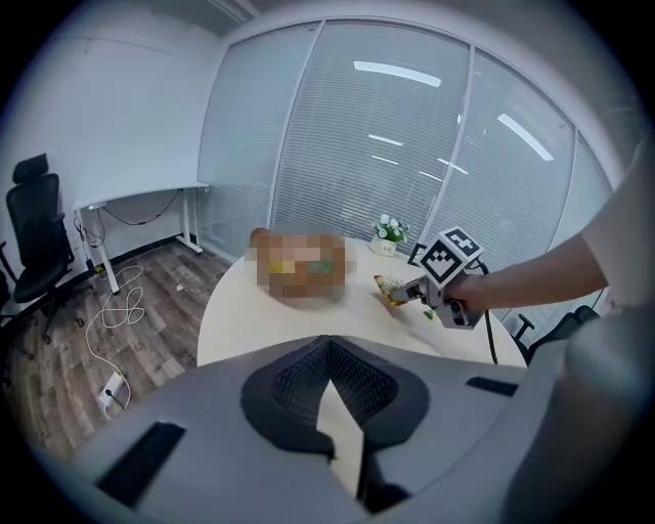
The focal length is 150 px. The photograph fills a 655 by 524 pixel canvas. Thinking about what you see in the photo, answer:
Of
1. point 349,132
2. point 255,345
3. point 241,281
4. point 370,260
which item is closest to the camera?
point 255,345

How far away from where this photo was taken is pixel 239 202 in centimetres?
120.8

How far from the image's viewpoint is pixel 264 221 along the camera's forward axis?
119.9cm

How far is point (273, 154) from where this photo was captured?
0.966m

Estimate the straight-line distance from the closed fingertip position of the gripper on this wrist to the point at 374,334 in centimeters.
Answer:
20.8

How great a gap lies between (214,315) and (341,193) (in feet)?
3.115

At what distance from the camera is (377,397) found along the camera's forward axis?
6.1 centimetres

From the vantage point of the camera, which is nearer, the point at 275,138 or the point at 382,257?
the point at 382,257

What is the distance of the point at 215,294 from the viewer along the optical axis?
256 mm

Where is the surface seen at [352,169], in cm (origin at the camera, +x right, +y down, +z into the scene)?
(15.6, -57.9, 87.3)

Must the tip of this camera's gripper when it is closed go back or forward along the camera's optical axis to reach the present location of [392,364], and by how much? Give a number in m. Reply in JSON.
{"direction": "back", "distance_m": 0.044}

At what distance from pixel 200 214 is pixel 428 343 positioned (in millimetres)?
2151

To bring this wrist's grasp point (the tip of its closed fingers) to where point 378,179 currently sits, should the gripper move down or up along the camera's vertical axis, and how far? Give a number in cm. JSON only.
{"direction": "up", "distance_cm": 55.6}

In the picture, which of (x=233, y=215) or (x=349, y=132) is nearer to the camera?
(x=349, y=132)

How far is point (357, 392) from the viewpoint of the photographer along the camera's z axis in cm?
7.4

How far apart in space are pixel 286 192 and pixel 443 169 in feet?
3.460

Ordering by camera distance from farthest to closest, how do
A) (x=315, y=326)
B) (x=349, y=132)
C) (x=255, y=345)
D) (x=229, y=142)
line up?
1. (x=229, y=142)
2. (x=349, y=132)
3. (x=315, y=326)
4. (x=255, y=345)

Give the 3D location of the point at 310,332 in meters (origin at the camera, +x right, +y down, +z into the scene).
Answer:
(-0.029, 0.120, 0.250)

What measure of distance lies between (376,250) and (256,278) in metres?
0.554

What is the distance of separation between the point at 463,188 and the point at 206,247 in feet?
8.008

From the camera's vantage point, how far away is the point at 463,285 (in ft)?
0.650

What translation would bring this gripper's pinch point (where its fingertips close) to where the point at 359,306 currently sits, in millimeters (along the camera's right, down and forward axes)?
(66, 50, 234)

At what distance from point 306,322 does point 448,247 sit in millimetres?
262

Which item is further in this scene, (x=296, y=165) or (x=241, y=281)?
(x=296, y=165)

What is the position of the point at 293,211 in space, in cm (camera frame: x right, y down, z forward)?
(-25.5, -37.7, 110.2)

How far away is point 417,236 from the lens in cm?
90.2

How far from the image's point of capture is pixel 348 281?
1.397ft
